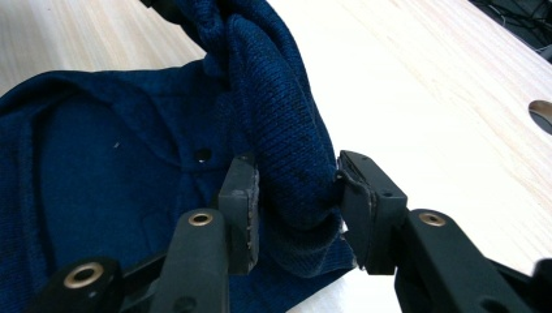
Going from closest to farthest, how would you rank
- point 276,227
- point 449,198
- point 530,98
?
point 276,227 < point 449,198 < point 530,98

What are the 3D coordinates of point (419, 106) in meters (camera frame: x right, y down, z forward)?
(0.142, -0.049, 0.278)

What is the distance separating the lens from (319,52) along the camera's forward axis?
29.4 cm

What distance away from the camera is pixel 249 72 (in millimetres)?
93

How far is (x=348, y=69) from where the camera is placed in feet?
0.945

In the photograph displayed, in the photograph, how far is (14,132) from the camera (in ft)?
0.631

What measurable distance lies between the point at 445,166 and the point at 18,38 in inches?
15.56

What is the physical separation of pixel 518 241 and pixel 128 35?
384 mm

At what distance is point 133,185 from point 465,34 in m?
0.407

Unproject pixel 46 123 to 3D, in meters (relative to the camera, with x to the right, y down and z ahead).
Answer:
(-0.171, -0.024, 0.209)

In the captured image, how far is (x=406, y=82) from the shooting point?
0.292 m

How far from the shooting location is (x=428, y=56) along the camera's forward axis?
1.041 ft

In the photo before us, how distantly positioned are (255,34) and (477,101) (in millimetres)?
296

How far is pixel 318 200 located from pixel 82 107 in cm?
21.1

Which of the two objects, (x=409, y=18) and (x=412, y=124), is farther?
(x=409, y=18)

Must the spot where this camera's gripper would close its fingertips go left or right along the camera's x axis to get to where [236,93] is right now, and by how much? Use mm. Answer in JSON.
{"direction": "left", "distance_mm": 22}

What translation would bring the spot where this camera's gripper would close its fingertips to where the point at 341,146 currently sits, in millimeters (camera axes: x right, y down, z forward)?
(47, -15, 129)

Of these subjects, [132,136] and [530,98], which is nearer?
[132,136]

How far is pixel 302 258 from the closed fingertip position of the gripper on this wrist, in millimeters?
39

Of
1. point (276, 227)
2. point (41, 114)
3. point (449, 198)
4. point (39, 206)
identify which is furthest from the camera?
point (449, 198)

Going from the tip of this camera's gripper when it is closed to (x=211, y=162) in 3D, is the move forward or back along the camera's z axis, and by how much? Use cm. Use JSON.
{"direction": "forward", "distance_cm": 9.2}

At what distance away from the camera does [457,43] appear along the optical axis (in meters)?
0.339

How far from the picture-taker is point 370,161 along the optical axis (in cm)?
9.5

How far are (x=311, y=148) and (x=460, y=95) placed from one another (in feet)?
0.913

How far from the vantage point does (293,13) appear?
320 millimetres

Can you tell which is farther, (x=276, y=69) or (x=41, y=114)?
(x=41, y=114)

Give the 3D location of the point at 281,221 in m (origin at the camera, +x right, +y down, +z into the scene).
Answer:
(0.002, 0.025, 0.110)
